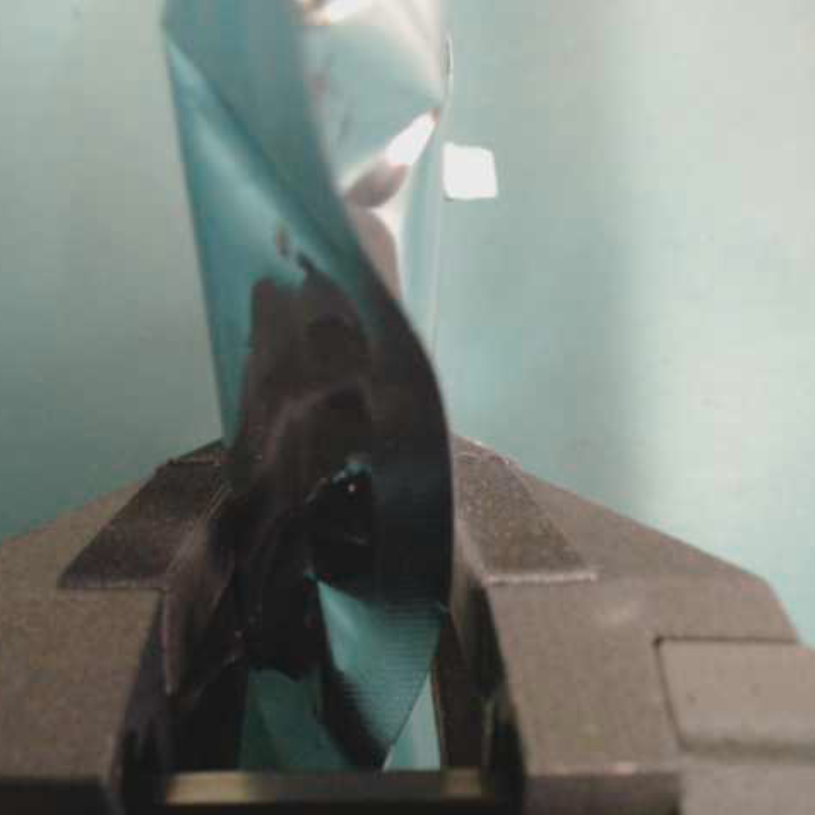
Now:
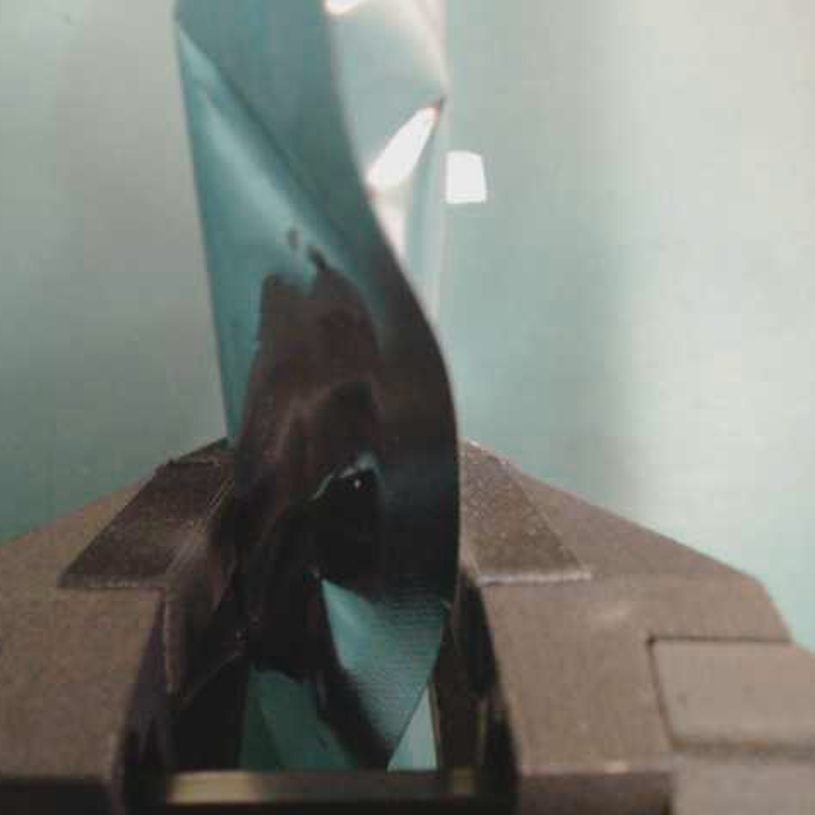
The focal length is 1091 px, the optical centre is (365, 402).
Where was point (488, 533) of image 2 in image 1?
[493, 533]
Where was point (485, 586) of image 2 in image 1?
[491, 586]
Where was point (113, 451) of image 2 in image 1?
[114, 448]
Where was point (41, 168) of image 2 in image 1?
[42, 162]
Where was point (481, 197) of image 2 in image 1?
[493, 193]
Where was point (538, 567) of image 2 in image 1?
[551, 569]
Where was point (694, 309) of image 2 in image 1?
[701, 307]
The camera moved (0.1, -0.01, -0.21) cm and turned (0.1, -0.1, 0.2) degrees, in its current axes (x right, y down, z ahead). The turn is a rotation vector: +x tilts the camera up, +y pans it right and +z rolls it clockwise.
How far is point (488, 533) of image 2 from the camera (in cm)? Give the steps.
In image 1: (493, 533)
Lens distortion: small
Without the rotation = (493, 533) rotated by (-0.1, 0.1, -0.2) degrees = (495, 535)
Disparity in x = 495 − 488 = 7 px, too small to triangulate
Depth ≈ 11.0 cm
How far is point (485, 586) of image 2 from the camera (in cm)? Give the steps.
In image 1: (491, 586)
Lens distortion: small
Without the rotation = (491, 586) rotated by (-0.1, 0.1, -0.2) degrees = (494, 588)
Disparity in x = 494 − 485 = 9 px, too small to triangulate
Depth ≈ 9.9 cm
